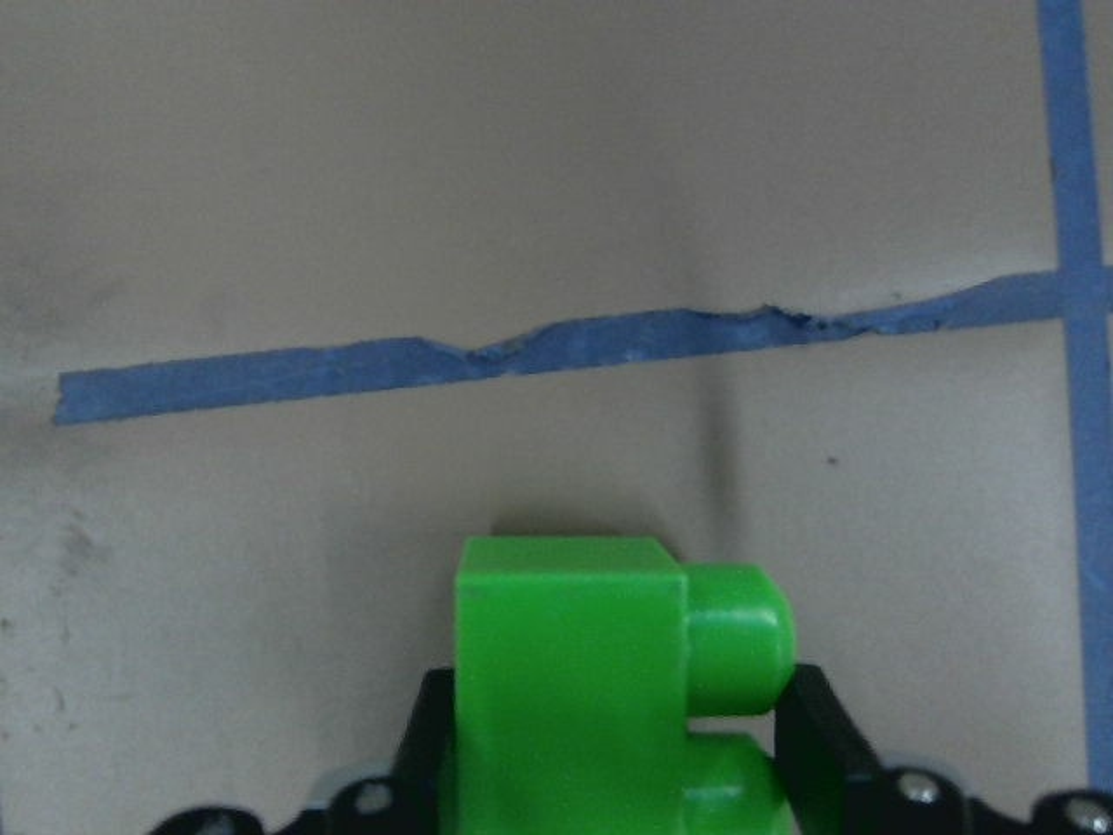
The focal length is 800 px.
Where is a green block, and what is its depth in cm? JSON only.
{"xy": [593, 642], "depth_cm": 13.7}
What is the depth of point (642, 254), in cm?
18.2
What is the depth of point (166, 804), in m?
0.181
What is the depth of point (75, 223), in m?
0.174
